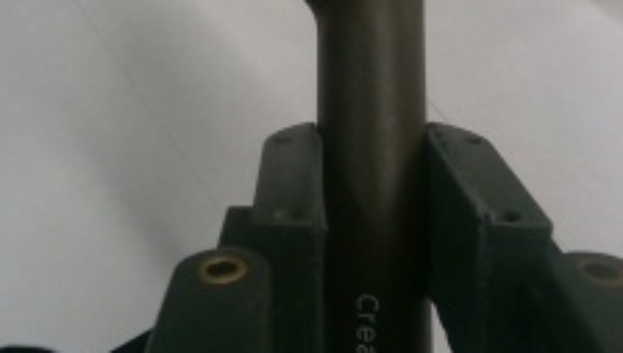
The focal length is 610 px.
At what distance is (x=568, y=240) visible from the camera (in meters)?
0.212

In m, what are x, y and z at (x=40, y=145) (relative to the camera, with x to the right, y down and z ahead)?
(-0.095, -0.011, 0.210)

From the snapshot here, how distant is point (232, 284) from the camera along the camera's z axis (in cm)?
6.8

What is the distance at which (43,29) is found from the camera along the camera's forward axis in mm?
234

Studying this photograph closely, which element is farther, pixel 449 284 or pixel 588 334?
pixel 449 284

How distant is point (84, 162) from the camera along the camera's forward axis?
209 mm

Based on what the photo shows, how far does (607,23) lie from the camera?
0.266 m

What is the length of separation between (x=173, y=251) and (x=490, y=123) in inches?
5.02

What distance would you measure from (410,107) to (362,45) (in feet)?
0.038

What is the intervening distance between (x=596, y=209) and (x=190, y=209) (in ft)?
0.477

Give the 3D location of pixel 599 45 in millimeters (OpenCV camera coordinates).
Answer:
(125, -57, 258)

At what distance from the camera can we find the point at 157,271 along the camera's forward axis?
0.194 m

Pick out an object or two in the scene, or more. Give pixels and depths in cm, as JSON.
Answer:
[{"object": "handle", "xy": [368, 176], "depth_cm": 8.9}]

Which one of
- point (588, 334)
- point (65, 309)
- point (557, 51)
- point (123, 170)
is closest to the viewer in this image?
point (588, 334)

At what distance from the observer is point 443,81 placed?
24.1cm

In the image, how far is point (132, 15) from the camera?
9.55 inches

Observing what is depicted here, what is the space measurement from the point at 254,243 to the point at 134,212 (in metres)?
0.137

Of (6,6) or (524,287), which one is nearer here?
(524,287)
